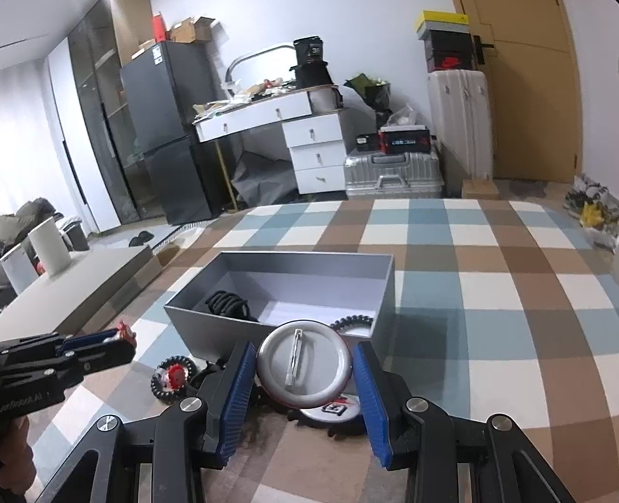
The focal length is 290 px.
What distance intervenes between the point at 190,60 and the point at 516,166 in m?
2.489

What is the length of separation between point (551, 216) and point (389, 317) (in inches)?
15.22

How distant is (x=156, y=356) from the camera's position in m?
0.269

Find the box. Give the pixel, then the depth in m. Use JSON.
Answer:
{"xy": [193, 317], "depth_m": 0.219}

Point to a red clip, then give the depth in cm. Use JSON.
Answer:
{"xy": [171, 377], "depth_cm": 21.7}

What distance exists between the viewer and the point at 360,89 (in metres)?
1.570

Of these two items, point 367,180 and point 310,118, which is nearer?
point 367,180

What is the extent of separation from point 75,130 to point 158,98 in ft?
4.454

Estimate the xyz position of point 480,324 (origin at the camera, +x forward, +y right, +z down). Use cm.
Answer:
(22.6, 15.5, 6.3)

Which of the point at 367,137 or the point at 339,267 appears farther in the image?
the point at 367,137

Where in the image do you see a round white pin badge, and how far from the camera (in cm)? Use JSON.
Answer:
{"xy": [303, 365], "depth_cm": 11.5}

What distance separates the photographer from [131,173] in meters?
2.205

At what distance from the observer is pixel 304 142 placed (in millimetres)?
1624

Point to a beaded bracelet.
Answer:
[352,322]

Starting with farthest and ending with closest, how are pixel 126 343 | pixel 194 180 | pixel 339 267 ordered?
pixel 194 180 → pixel 339 267 → pixel 126 343

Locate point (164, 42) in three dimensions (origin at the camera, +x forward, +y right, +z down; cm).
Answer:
(145.0, -98.2, -147.6)

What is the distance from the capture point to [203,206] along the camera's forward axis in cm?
205.7

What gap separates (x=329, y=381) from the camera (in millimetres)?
110

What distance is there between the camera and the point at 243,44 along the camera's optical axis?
178.2cm

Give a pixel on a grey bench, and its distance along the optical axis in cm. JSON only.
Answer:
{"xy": [75, 294], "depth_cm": 35.2}

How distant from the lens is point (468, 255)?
0.323 metres

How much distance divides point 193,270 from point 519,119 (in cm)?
214.6
